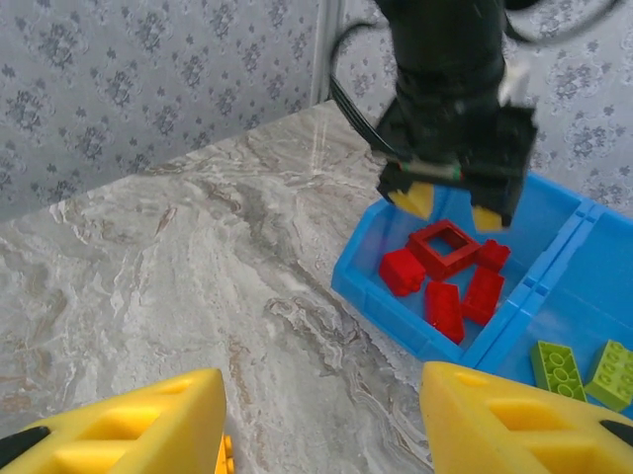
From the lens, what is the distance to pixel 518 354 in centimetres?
38.6

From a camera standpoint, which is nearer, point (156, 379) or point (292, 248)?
point (156, 379)

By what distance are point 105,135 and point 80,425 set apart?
1.894ft

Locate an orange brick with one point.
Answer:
(226,457)

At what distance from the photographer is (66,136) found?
1.672ft

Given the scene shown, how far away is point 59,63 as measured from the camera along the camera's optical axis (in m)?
0.460

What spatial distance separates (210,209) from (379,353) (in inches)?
11.10

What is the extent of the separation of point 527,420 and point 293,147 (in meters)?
0.600

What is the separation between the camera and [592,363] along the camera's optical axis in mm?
381

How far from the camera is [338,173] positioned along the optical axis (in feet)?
1.956

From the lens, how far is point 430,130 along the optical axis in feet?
0.744

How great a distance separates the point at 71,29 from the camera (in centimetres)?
44.9

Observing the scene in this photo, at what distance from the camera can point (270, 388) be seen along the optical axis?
341 mm

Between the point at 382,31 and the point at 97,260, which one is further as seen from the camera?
the point at 382,31

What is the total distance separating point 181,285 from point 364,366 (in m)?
0.208

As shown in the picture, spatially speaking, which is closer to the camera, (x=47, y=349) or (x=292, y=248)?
(x=47, y=349)

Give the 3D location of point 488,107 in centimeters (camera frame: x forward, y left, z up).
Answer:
(21.5, -9.5, 7.3)

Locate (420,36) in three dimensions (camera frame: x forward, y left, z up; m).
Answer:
(0.185, -0.050, 0.097)
